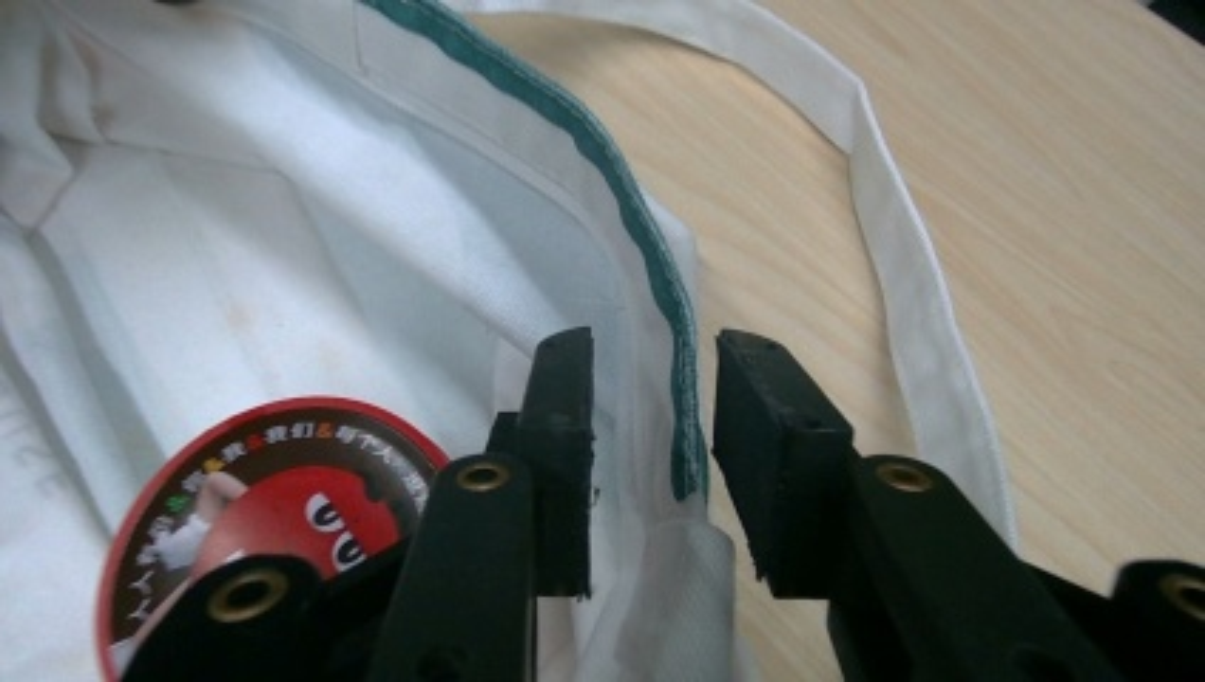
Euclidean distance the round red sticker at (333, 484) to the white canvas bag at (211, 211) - 14.9 centimetres
